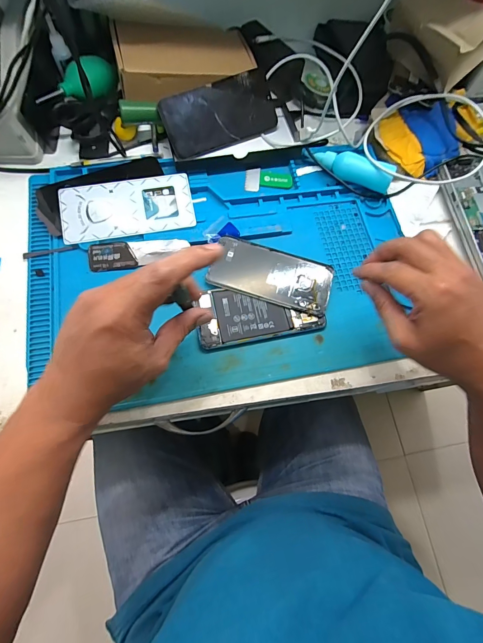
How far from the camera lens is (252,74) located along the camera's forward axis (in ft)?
1.44

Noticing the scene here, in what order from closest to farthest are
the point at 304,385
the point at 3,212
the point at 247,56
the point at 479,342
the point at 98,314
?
1. the point at 98,314
2. the point at 479,342
3. the point at 304,385
4. the point at 3,212
5. the point at 247,56

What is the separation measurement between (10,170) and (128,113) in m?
0.17

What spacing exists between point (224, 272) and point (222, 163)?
173mm

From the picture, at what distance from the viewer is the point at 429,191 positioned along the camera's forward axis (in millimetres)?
472

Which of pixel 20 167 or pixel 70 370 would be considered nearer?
pixel 70 370

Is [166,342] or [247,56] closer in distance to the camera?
[166,342]

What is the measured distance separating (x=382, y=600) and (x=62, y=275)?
442mm

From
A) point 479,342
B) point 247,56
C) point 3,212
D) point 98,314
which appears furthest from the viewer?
point 247,56

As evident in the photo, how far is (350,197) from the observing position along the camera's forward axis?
455mm

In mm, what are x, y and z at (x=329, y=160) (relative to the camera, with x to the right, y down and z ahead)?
(122, -223, 446)

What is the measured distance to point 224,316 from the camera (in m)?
0.38

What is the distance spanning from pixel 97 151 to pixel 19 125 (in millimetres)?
89

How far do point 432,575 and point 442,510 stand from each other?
19.2 centimetres

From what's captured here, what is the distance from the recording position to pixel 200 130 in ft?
1.41

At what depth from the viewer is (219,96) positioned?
42.8 cm

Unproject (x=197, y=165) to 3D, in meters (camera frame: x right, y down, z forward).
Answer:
(-0.060, -0.214, 0.440)

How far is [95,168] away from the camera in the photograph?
424 millimetres

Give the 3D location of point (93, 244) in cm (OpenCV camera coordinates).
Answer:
(-18.0, -9.3, 39.2)

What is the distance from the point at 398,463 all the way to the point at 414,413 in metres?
0.18

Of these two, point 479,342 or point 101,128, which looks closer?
point 479,342

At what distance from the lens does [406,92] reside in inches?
19.07

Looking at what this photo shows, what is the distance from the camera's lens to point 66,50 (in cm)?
43.5
